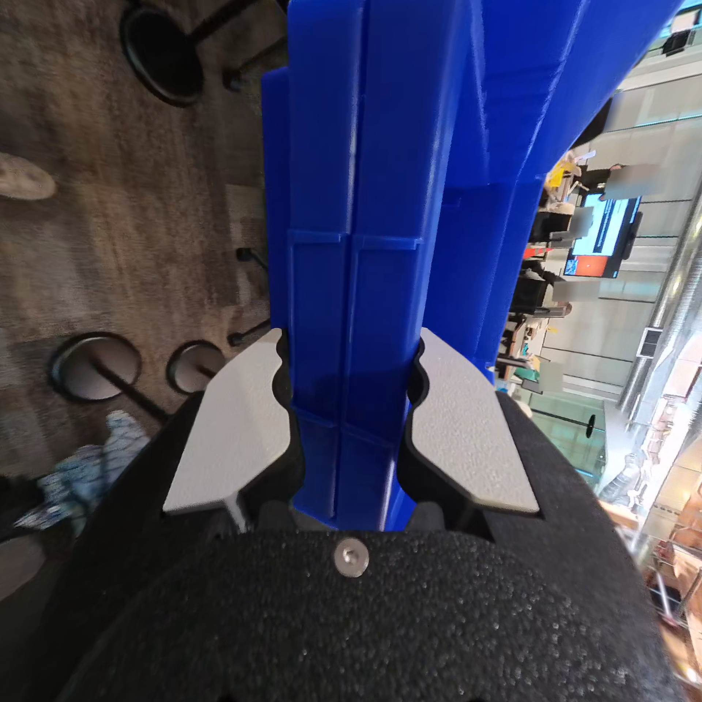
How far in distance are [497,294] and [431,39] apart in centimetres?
29.3

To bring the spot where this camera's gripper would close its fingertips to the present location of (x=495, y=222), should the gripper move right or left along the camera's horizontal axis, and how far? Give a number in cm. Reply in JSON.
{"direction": "right", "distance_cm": 15.0}

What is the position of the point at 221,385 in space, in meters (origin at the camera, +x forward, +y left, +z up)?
(0.093, 0.041, -0.011)

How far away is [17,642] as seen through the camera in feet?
1.853

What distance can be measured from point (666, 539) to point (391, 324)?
610.5cm

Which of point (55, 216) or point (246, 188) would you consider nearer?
point (55, 216)

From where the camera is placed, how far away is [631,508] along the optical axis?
14.730ft

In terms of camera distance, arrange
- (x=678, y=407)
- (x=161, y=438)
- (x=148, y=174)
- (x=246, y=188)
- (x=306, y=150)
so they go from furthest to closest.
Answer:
(x=678, y=407) > (x=246, y=188) > (x=148, y=174) > (x=306, y=150) > (x=161, y=438)

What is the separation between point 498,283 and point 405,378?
274 millimetres

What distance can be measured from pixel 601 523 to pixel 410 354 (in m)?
0.065

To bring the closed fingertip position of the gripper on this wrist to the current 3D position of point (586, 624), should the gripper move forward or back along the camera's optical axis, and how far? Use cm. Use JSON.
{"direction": "back", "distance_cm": 10.1}

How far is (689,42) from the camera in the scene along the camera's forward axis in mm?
4546

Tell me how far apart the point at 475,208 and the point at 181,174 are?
122.2 cm

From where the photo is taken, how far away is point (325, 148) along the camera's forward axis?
9.3 centimetres

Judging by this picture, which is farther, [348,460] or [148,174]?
[148,174]

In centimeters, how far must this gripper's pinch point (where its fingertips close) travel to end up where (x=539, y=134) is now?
16.1

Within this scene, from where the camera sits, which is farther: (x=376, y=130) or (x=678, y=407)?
(x=678, y=407)

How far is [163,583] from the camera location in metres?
0.047

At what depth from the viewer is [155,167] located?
104.2 cm

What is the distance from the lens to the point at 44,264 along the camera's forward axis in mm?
878

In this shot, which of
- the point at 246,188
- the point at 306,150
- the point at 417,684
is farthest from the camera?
the point at 246,188

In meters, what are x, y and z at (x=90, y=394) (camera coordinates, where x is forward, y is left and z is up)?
(0.994, 0.881, -0.146)

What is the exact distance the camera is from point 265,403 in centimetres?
8.6

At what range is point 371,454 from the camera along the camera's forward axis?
4.92 inches

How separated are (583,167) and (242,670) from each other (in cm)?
693.2

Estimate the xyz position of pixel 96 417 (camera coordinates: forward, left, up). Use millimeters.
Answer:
(1052, 910, -238)

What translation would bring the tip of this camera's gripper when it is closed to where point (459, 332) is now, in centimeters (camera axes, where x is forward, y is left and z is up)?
(21.3, -13.1, 1.4)
